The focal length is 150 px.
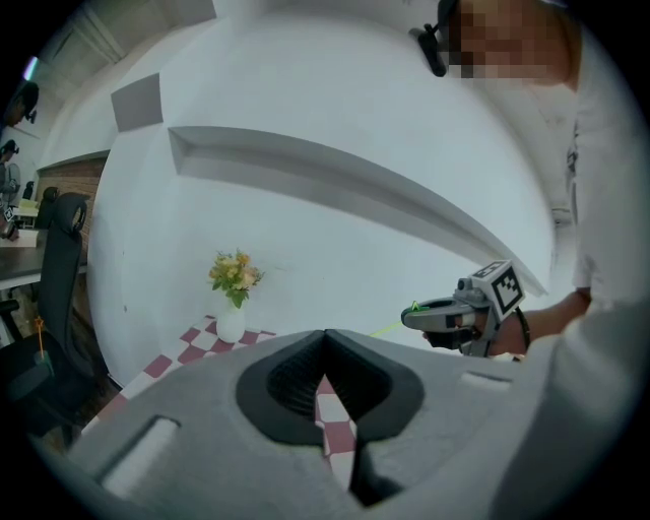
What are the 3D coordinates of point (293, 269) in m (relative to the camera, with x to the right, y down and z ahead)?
(-0.129, 0.045, 0.602)

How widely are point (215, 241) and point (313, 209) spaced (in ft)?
1.373

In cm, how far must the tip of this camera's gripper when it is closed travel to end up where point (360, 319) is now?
62.0

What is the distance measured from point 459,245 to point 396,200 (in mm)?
507

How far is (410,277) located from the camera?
691mm

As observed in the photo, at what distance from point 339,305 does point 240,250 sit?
471 millimetres

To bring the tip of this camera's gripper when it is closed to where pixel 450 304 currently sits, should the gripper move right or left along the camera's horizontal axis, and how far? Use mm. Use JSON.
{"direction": "right", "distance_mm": 206}

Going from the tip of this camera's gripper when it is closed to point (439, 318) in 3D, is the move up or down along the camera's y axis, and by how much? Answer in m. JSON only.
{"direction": "down", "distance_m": 0.033}

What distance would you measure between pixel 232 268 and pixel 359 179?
58.2cm

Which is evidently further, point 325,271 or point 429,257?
point 429,257

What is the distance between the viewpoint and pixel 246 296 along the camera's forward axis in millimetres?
455

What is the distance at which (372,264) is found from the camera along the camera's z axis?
2.139 feet

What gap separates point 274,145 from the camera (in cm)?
47.0

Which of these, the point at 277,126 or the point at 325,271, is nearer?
the point at 277,126

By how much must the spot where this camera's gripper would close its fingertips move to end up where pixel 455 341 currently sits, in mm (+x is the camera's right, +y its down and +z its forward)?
(230, 99, 100)

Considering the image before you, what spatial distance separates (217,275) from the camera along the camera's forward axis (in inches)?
15.33

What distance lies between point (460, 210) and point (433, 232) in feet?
0.588

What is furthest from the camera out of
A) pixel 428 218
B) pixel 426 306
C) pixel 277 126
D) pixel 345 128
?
pixel 428 218

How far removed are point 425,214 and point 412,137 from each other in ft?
1.210

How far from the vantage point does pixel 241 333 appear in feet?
1.597

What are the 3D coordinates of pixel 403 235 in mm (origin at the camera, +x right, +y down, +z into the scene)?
(365, -109, 665)

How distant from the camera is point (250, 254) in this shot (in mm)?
571

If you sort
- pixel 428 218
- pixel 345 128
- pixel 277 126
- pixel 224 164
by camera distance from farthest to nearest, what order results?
pixel 428 218
pixel 224 164
pixel 345 128
pixel 277 126

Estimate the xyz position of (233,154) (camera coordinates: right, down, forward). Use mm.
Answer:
(-392, -441, 521)

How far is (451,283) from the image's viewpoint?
0.743 m

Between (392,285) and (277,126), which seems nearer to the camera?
(277,126)

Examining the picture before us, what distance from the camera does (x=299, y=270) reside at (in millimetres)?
606
